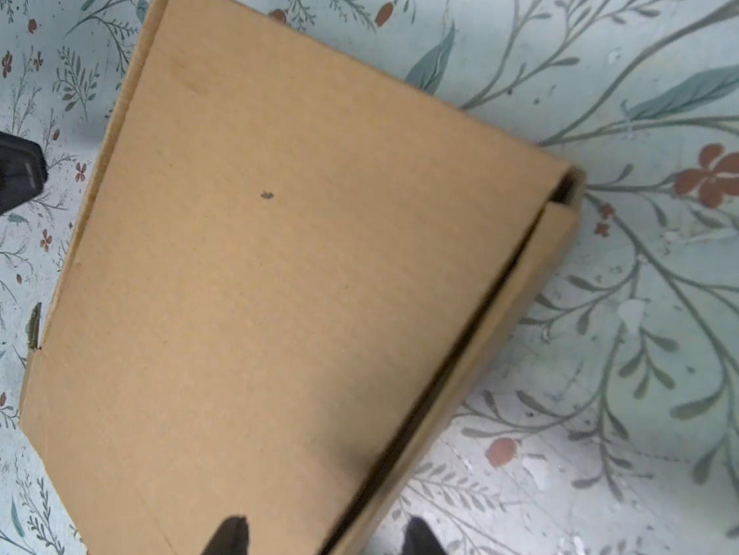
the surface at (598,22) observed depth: 14.2cm.
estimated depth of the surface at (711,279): 12.8cm.
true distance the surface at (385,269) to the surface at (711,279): 9.0cm.
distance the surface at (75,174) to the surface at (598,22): 28.0cm.
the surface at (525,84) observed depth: 15.0cm.
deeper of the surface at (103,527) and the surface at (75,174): The surface at (75,174).
